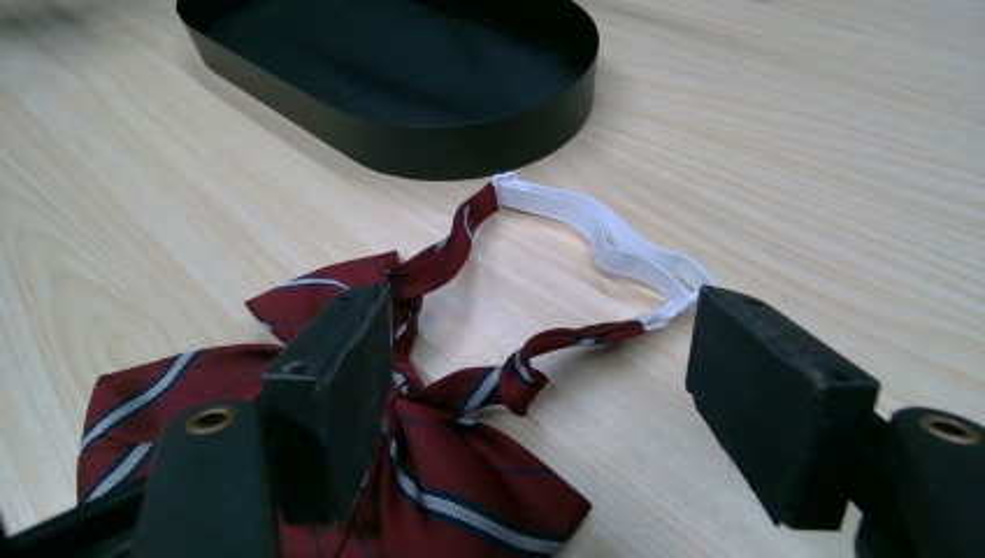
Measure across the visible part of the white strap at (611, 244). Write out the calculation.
True span ≈ 7.8 cm
Opposite edges: (541, 186), (687, 308)
Span in pixels = √((687 - 541)² + (308 - 186)²) = 190 px
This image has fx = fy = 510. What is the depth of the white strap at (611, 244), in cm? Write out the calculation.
Distance from the camera = focal length · true span / span in pixels = 510 · 7.8 / 190 = 20.9 cm
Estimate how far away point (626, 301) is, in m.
0.190
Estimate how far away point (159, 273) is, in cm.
21.1
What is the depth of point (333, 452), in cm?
6.9
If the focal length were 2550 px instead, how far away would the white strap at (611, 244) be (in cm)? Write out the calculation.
Distance from the camera = focal length · true span / span in pixels = 2550 · 7.8 / 190 = 104.7 cm
